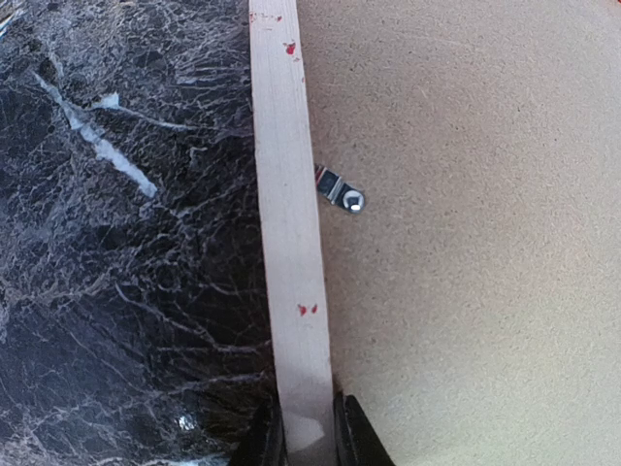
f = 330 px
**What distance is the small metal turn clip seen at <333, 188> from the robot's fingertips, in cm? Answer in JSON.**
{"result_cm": 7.0}

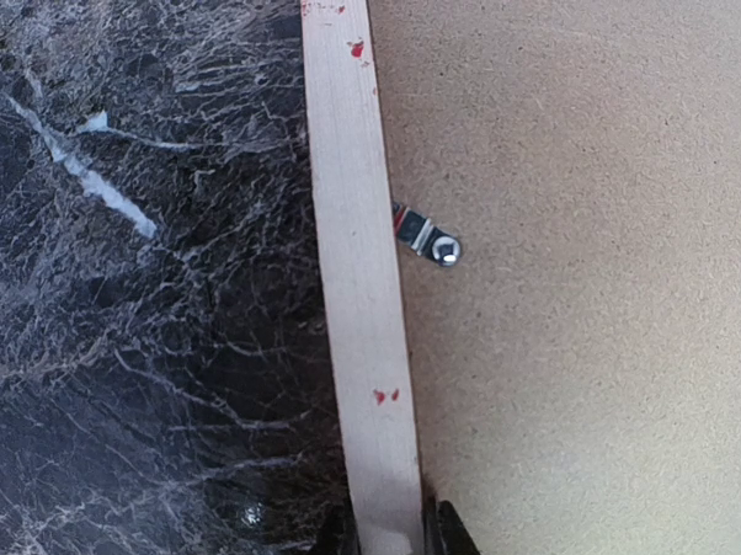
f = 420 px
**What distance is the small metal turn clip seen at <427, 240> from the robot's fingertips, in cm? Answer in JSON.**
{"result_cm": 6.8}

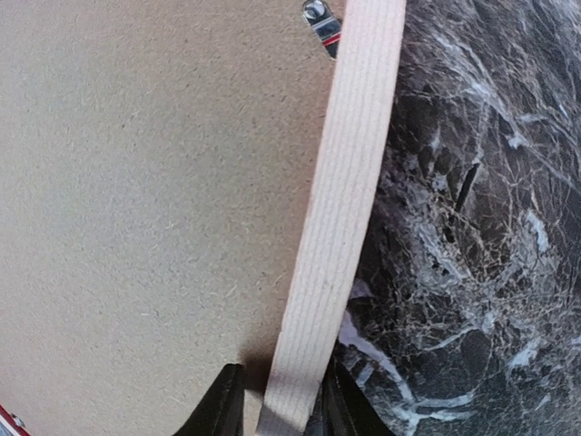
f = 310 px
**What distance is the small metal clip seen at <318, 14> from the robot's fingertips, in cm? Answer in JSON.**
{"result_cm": 11.4}

